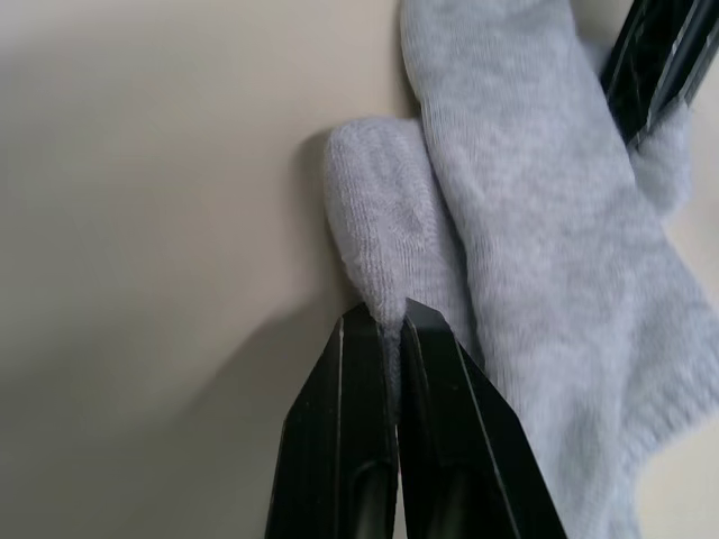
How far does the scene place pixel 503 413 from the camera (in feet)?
0.213

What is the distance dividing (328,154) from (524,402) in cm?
6.8

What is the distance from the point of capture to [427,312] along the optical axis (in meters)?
0.083

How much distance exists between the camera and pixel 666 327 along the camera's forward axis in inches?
4.79

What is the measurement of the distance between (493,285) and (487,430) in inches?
1.78

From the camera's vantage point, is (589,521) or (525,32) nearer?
(589,521)

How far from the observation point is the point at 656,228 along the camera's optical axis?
139 millimetres

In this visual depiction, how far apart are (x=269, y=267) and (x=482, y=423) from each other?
0.055m

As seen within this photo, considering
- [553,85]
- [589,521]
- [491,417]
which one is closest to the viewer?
[491,417]

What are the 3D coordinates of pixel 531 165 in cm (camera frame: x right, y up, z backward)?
(4.7, 2.8, -11.9)

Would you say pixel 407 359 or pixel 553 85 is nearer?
pixel 407 359

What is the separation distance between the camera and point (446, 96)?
11.5 centimetres

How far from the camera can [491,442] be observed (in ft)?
0.199

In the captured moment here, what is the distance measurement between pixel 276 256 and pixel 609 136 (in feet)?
0.385

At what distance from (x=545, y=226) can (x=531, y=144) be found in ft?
0.079

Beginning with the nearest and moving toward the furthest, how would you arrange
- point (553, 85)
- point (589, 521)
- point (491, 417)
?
point (491, 417) < point (589, 521) < point (553, 85)

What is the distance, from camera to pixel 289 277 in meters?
0.097

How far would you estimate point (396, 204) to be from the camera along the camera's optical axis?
0.097 metres

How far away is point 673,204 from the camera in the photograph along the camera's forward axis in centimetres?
14.6

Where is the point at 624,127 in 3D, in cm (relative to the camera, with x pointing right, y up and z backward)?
(9.0, 4.8, -14.9)

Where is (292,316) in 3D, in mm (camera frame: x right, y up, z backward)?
(-14, -11, -95)

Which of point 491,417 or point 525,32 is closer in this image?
point 491,417

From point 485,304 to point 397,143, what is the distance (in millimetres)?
43
